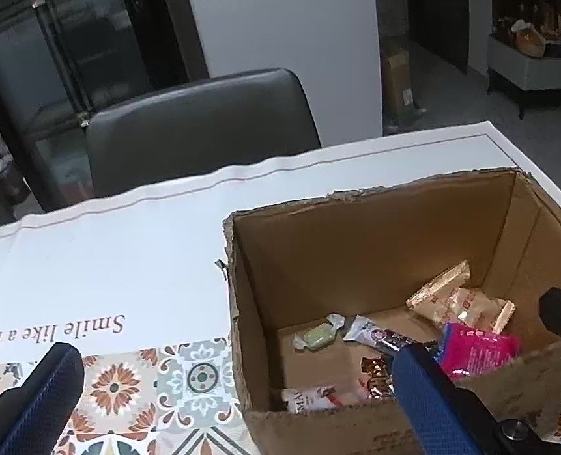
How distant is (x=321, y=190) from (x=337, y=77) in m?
0.941

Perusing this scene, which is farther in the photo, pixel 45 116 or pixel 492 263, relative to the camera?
pixel 45 116

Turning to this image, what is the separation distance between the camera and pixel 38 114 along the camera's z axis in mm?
1307

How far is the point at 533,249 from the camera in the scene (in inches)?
10.78

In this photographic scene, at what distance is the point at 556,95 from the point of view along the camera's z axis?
205.6cm

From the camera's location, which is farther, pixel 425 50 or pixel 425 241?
pixel 425 50

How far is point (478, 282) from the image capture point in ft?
1.175

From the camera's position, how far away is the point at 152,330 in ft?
1.300

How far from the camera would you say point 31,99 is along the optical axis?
1.256 meters

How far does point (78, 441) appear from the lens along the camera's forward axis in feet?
0.994

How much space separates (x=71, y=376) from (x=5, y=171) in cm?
234.1

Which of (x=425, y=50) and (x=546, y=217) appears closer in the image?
(x=546, y=217)

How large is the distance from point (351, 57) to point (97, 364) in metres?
1.257

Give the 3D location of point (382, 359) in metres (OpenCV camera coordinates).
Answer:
(0.089, 0.112, 0.322)

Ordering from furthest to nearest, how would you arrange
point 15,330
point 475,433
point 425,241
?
point 15,330, point 425,241, point 475,433

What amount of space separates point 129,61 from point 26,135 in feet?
1.787

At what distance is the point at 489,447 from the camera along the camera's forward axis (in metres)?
0.069

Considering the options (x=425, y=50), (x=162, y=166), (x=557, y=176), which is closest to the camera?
(x=162, y=166)

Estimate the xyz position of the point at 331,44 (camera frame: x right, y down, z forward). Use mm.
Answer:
(182, -615, 1247)

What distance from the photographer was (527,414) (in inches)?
10.55

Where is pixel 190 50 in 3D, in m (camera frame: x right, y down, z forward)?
(-0.278, -0.574, 1.181)

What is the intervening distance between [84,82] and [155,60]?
11.36 inches

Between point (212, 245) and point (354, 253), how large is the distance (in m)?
0.221
